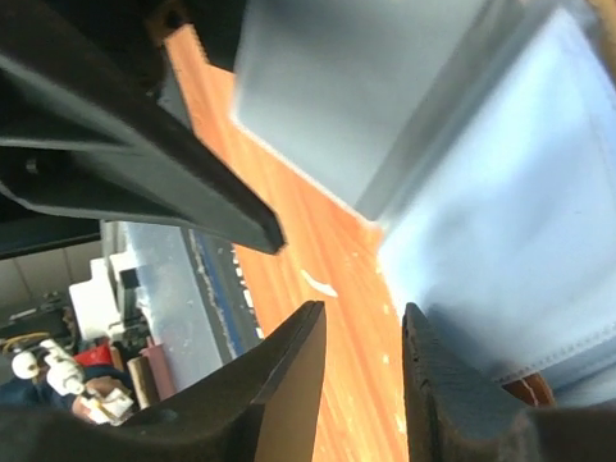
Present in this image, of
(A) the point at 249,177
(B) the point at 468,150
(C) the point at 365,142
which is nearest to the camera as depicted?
(B) the point at 468,150

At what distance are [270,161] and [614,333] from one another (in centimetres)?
19.5

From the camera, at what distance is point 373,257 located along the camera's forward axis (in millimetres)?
196

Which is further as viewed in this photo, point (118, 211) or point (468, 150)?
point (118, 211)

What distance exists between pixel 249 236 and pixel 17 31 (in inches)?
2.33

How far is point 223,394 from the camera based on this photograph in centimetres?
8.5

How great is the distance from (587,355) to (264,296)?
0.771 ft

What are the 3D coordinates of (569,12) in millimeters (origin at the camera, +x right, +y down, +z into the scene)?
(46, -39, 93)

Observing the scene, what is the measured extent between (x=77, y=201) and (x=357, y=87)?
3.12 inches

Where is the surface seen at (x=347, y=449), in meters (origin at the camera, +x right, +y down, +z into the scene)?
(0.019, 0.104, 0.258)

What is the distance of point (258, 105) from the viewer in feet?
0.539

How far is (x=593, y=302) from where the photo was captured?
0.099 m

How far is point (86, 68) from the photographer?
4.57 inches

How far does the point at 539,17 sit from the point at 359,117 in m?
0.056

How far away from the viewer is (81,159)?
153 millimetres

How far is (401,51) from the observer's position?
123 millimetres

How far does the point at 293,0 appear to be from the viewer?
0.442ft

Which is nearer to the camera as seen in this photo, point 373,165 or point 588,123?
point 588,123

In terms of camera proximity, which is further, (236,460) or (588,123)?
(588,123)

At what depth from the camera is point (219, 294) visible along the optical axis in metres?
0.413

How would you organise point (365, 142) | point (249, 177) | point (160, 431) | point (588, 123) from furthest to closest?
1. point (249, 177)
2. point (365, 142)
3. point (588, 123)
4. point (160, 431)

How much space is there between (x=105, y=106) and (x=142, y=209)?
35 mm

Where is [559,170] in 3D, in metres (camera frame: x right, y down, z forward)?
(0.048, -0.012, 0.100)
